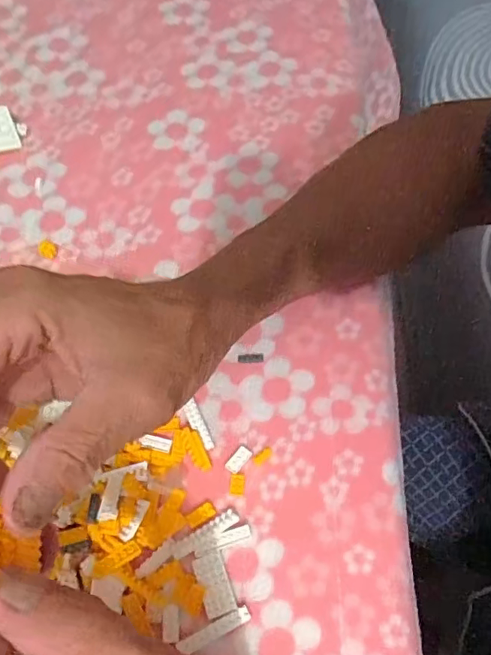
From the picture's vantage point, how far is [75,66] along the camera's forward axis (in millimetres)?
495

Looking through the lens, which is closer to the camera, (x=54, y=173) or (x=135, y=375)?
(x=135, y=375)

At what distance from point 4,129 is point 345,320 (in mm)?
298

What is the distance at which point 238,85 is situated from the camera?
477 mm

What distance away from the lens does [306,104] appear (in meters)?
0.455

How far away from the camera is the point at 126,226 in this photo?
404 millimetres

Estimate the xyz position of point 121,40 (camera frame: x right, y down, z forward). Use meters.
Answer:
(-0.102, -0.239, 0.517)

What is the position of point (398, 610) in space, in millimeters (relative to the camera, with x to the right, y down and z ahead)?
(81, 151, 244)

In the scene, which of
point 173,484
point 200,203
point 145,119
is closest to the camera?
point 173,484

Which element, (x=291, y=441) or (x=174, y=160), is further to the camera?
(x=174, y=160)

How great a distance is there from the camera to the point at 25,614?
0.483ft

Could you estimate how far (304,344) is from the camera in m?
0.335

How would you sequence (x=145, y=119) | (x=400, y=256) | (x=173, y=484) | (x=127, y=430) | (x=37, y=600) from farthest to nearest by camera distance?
(x=145, y=119)
(x=400, y=256)
(x=173, y=484)
(x=127, y=430)
(x=37, y=600)

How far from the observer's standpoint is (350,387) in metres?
0.317

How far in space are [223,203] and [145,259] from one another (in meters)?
0.072

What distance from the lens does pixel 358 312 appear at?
13.65 inches

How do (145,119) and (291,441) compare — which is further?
(145,119)

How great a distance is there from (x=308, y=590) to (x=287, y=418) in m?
0.101

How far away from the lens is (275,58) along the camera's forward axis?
1.600 feet

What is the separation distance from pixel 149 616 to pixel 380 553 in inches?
5.00

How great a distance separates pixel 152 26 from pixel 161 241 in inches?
9.30

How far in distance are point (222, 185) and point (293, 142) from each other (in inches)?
2.75

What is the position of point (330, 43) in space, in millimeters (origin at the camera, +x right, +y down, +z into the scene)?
(79, -236, 492)
